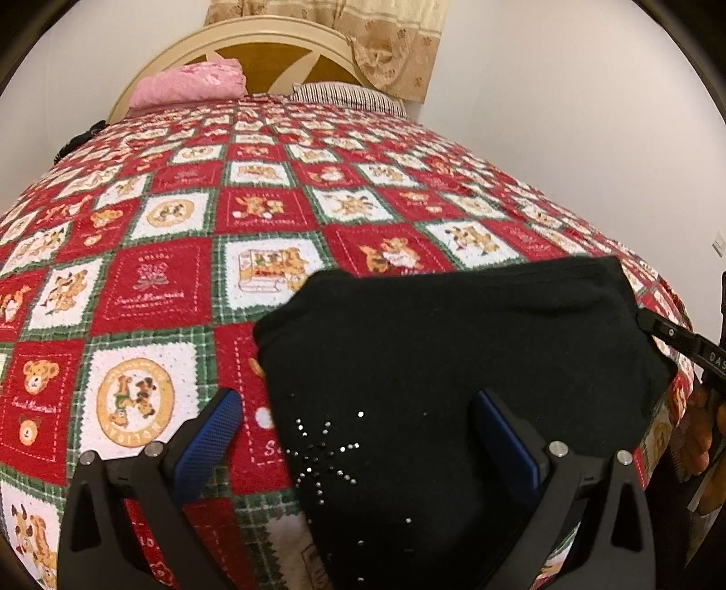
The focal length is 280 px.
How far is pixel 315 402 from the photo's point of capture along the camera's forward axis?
10.9cm

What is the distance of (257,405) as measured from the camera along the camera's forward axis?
0.121m

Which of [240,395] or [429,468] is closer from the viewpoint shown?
[429,468]

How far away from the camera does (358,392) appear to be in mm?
111

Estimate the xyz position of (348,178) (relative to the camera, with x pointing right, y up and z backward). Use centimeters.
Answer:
(-0.8, 17.5, -34.1)

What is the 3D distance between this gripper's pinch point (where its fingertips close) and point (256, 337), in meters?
0.058

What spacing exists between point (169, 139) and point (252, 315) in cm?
55.4

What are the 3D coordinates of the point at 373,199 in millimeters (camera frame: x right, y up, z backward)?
(22, 127, -303)

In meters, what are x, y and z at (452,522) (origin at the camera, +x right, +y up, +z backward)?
(0.039, -0.085, -0.082)

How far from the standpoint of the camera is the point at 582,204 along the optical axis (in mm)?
1016

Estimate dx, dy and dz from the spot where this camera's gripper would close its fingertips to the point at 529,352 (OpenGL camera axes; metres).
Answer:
(0.101, 0.010, -0.005)

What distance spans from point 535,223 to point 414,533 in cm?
42.1

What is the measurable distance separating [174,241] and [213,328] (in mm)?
107

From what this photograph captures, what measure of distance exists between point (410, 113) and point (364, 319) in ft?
6.626

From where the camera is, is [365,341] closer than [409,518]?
No

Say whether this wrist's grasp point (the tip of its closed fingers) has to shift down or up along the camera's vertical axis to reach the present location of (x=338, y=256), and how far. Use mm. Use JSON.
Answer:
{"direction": "up", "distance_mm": 77}

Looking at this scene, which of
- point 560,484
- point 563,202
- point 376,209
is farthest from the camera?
point 563,202

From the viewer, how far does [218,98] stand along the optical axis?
0.855m

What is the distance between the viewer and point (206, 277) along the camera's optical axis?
0.174 m

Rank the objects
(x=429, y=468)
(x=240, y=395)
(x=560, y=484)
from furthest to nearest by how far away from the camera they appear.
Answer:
(x=240, y=395) → (x=429, y=468) → (x=560, y=484)

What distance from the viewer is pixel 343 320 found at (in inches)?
5.04

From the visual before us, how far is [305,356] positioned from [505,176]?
87.6 cm

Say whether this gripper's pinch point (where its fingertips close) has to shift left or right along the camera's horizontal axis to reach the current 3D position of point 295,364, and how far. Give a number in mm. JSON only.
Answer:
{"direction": "left", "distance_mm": 26}

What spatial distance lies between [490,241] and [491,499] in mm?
238

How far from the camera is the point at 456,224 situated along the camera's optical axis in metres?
0.274

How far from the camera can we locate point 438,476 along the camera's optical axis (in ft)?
0.310

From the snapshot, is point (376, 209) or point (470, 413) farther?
point (376, 209)
